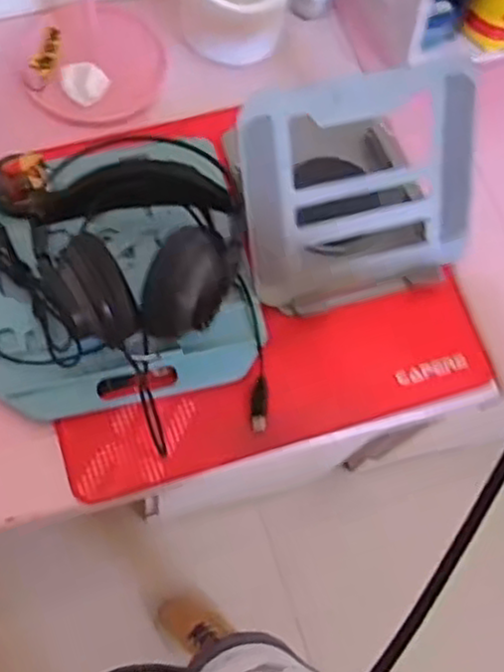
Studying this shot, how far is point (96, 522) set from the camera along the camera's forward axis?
134.9cm

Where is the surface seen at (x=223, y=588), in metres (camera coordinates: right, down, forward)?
(-0.062, 0.503, 1.400)

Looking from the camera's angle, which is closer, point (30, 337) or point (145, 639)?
point (30, 337)

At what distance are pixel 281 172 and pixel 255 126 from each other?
0.049 m

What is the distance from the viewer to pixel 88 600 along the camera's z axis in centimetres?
135.3

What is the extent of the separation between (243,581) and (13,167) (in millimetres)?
978

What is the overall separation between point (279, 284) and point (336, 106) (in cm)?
17.7

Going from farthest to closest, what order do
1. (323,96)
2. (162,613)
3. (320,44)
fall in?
(162,613)
(320,44)
(323,96)

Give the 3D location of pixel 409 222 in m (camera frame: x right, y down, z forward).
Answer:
(0.164, -0.120, 0.771)

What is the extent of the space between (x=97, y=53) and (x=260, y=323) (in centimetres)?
37.6

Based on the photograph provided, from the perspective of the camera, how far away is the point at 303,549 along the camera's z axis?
1384 mm

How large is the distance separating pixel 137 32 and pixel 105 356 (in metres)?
0.400

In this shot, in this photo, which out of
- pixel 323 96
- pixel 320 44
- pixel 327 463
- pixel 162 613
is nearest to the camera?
pixel 323 96

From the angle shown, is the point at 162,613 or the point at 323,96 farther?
the point at 162,613

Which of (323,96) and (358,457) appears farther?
(358,457)

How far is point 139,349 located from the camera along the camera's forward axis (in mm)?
688

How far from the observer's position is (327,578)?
1331mm

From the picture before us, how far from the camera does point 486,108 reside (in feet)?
3.651

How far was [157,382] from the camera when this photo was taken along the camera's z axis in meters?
0.689

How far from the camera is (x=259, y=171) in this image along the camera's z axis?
2.195ft

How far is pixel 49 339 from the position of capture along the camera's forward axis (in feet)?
2.185

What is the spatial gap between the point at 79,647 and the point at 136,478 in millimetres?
868

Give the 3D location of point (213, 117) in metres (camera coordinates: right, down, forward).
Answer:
(-0.046, -0.242, 0.793)
